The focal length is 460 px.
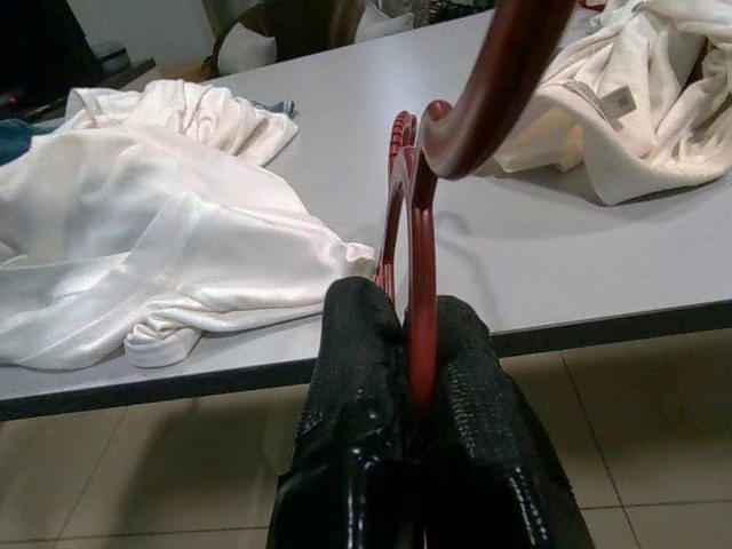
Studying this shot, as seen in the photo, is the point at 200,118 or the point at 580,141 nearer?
the point at 580,141

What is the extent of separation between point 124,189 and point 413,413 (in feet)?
0.872

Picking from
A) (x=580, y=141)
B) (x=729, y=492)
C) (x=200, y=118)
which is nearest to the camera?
(x=580, y=141)

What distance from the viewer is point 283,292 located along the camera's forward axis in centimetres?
23.4

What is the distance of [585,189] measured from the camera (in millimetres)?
266

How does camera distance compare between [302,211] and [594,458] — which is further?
[594,458]

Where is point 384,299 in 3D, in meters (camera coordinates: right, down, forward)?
(0.004, 0.005, 0.086)

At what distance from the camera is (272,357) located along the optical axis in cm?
21.5

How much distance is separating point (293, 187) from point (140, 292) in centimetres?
15.4

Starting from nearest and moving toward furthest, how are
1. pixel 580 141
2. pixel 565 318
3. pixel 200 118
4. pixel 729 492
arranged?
pixel 565 318 → pixel 580 141 → pixel 200 118 → pixel 729 492

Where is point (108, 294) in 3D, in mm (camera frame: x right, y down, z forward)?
(-138, 12, 251)

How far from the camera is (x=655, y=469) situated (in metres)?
0.802

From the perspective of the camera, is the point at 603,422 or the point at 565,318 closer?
the point at 565,318

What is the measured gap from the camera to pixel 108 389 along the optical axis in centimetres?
23.2

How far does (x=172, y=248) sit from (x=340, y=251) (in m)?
0.090

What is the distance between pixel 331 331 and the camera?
0.251 ft

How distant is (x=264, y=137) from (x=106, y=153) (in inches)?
7.10

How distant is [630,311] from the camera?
193mm

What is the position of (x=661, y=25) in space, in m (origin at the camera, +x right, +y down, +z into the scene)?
(0.202, -0.168, 0.312)

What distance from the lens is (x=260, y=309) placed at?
0.770ft

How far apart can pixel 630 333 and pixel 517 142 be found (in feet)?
0.446

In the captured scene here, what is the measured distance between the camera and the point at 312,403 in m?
0.063

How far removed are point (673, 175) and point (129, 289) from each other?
0.948 feet
